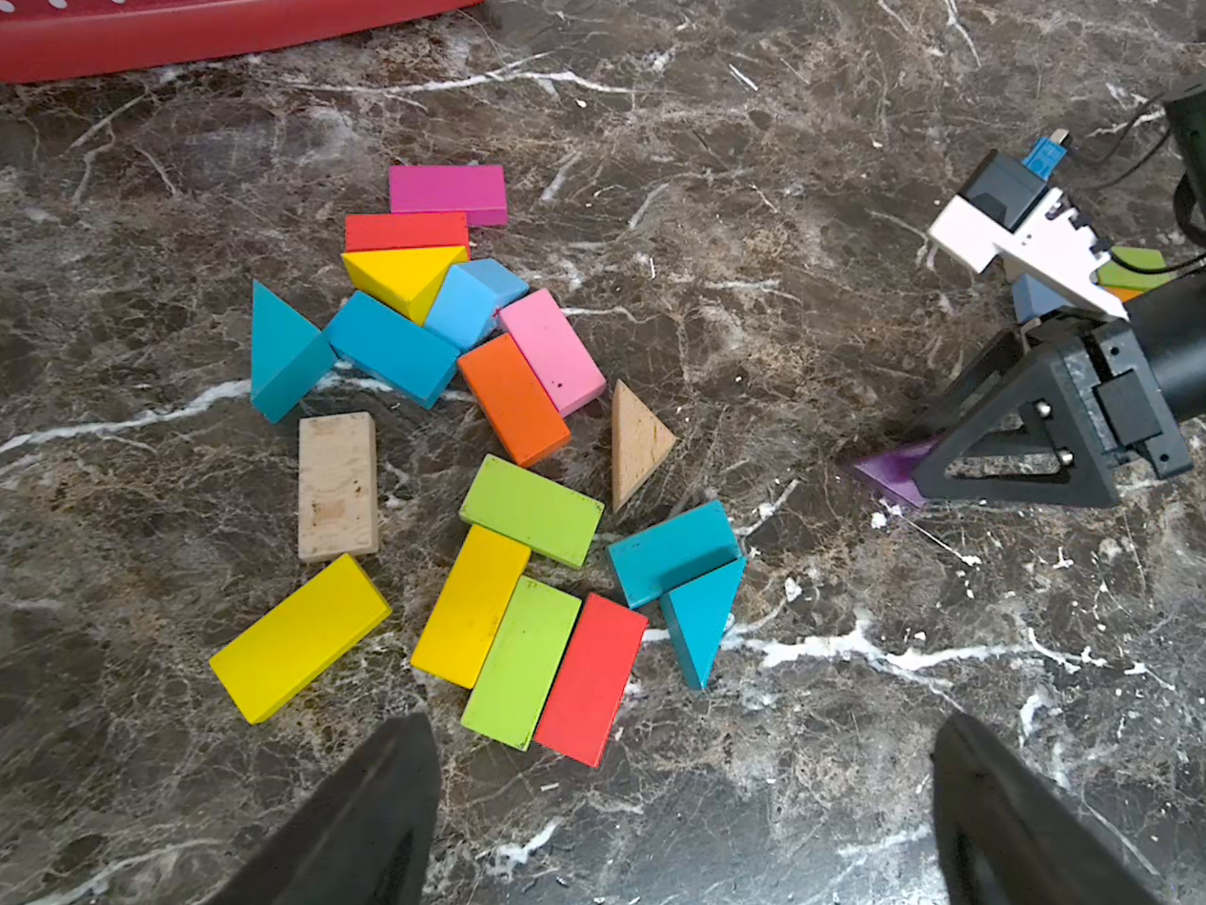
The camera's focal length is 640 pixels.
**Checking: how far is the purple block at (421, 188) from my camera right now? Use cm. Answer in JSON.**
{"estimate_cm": 34.7}

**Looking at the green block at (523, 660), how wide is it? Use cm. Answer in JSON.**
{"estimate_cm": 3.0}

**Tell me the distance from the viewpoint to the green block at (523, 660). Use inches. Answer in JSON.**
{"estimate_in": 10.8}

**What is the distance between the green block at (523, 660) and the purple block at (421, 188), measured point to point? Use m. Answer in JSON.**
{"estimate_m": 0.235}

